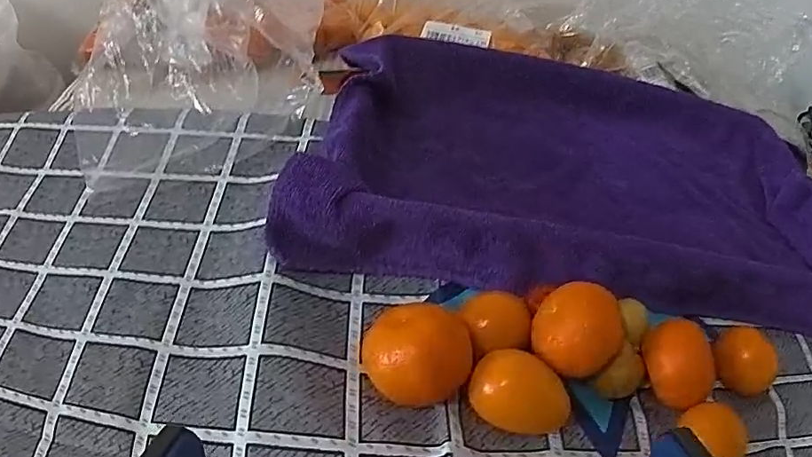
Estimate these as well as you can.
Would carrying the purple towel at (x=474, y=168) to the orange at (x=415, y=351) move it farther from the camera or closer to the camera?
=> closer
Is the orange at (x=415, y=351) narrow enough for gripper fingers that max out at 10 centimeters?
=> yes
